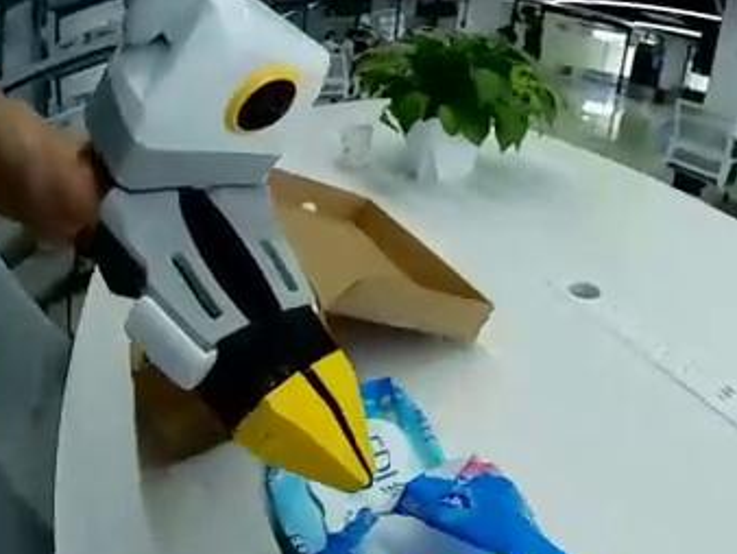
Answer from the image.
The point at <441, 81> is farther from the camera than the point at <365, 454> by 0.58 m.
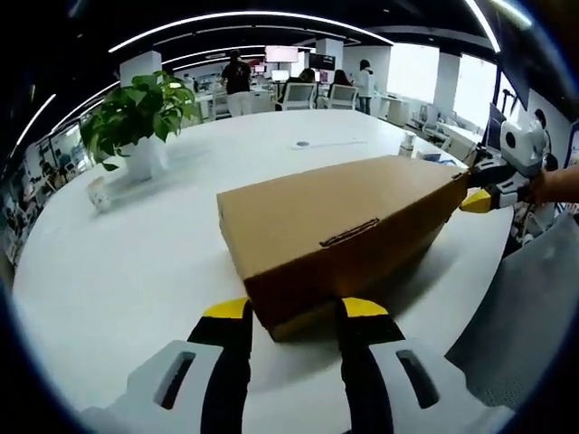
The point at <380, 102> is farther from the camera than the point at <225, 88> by 1.43 m.
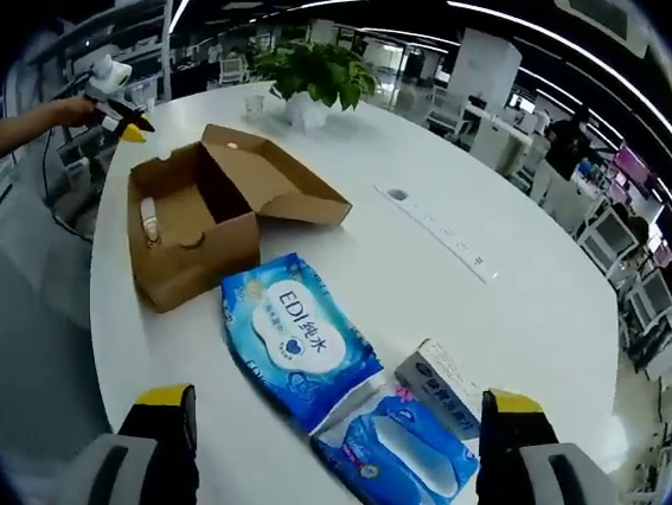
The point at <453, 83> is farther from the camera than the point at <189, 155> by 3.54 m.
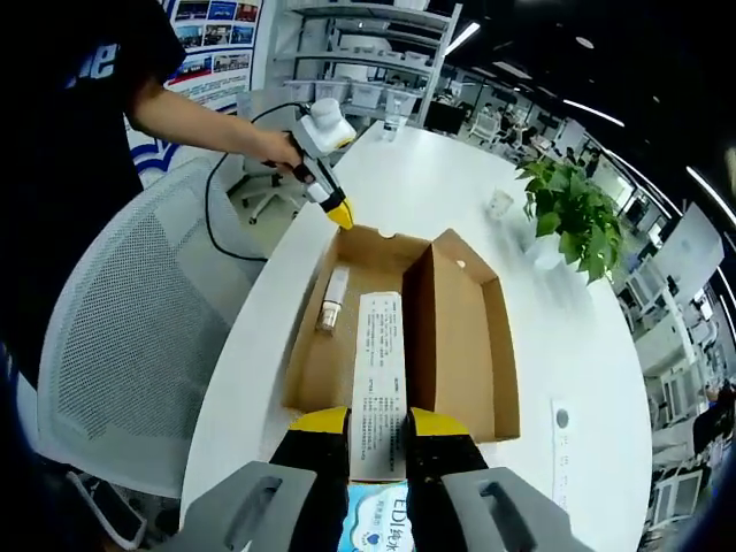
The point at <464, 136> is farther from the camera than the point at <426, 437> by 3.62 m.
